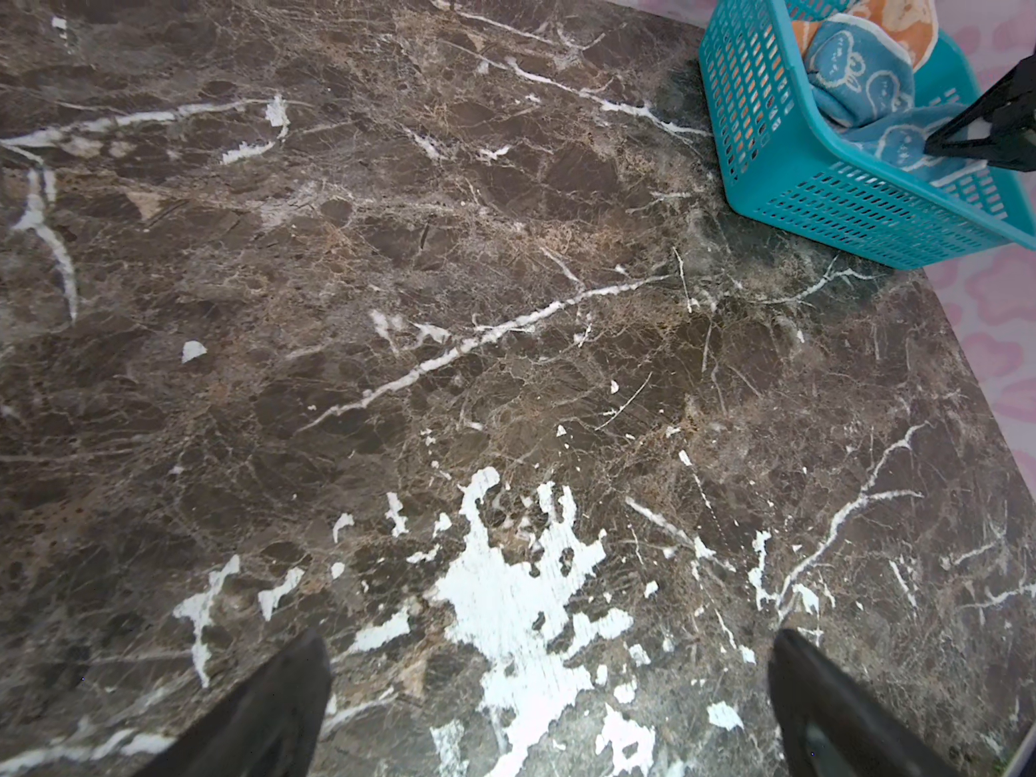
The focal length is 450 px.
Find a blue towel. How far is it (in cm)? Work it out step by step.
Location: (856, 62)
Edge pixels: (814, 38), (961, 176)
Span in the image = sqrt((961 - 814)**2 + (176 - 38)**2) = 202 px
Real span ~ 18.6 cm
Depth = focal length * real span / span in the image = 450 * 18.6 / 202 = 41.4 cm
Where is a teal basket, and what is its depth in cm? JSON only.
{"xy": [807, 184], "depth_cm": 36.0}
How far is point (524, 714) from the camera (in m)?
0.221
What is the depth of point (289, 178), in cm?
24.9
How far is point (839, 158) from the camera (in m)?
0.321
